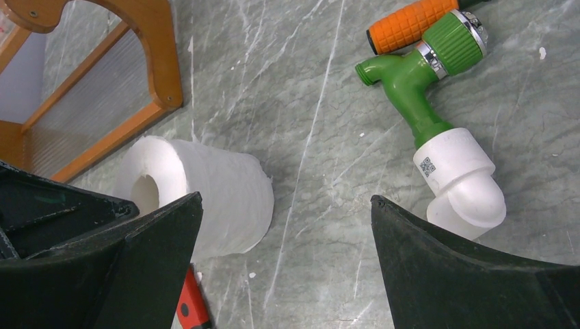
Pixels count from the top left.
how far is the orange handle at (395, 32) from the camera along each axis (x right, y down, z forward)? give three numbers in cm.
(7.5, -9.7, 22.1)
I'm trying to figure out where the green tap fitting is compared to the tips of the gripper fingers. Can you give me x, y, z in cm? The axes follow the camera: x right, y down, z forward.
(10.6, -9.1, 4.1)
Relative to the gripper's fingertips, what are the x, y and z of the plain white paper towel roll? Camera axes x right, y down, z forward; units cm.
(-8.7, -1.5, 6.9)
